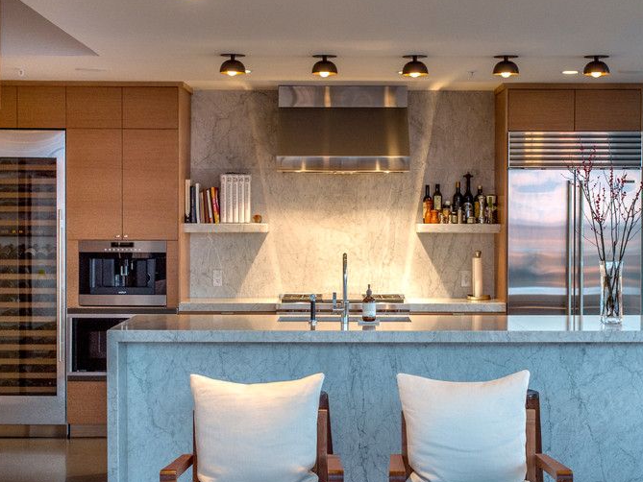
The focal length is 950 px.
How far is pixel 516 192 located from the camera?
23.1 feet

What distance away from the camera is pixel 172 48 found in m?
5.73

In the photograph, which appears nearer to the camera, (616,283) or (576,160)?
(616,283)

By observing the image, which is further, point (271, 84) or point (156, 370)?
point (271, 84)

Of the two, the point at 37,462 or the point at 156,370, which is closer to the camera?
the point at 156,370

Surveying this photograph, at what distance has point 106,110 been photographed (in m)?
7.13

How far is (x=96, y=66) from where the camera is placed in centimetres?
640

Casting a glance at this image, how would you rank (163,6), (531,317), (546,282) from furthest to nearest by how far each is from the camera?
(546,282) > (531,317) > (163,6)

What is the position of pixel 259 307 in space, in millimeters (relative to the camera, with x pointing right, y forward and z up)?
(-462, 7195, -503)

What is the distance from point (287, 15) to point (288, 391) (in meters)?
2.01

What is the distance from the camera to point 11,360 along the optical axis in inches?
279

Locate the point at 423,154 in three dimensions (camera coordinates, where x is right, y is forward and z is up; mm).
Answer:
(823, 7690, 702)

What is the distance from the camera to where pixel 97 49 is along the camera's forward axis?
5792mm

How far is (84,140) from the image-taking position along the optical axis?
7122 mm

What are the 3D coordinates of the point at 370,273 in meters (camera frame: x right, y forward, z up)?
(0.40, 7.77, -0.26)

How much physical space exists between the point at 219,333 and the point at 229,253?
286 centimetres

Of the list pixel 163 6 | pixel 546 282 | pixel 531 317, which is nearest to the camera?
pixel 163 6

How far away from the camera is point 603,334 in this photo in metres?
4.86

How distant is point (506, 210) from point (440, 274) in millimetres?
907

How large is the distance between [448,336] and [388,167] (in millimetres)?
2649

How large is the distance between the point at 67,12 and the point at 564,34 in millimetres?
2625

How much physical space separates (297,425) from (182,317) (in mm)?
2060

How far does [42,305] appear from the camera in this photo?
7.11 meters
